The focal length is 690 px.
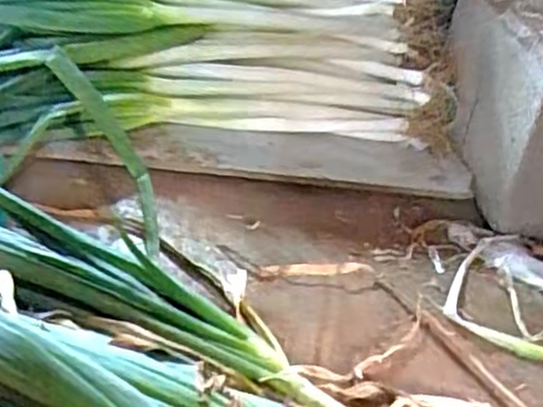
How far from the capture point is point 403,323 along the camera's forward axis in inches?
29.31

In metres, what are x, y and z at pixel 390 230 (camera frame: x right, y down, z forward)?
(0.155, 0.035, 0.887)

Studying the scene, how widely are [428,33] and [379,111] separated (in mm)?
161

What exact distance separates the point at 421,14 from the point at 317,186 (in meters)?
0.379

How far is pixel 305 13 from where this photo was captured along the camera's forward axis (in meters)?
1.030

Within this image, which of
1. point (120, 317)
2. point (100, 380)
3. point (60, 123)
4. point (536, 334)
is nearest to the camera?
point (100, 380)

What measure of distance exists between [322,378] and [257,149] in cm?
38.3

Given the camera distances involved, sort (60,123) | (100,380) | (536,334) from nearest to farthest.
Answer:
(100,380)
(536,334)
(60,123)

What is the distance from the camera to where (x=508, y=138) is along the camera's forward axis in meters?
0.887

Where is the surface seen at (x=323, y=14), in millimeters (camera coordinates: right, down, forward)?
(80, -290, 1044)

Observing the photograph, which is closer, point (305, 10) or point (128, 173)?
point (128, 173)

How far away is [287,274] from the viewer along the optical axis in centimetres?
76.4

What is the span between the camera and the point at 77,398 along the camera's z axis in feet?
1.534

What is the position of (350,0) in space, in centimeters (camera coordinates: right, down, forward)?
(12.5, -32.1, 106.8)

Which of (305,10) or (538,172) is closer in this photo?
(538,172)

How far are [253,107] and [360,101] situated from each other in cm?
17.8

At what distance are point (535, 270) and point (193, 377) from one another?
49.1 cm

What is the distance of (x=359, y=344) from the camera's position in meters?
0.711

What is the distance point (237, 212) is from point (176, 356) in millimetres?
286

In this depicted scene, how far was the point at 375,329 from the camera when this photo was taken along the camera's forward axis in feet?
2.392

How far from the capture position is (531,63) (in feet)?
2.783

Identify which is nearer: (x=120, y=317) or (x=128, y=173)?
(x=120, y=317)

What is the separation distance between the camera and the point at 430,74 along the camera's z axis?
1.084m
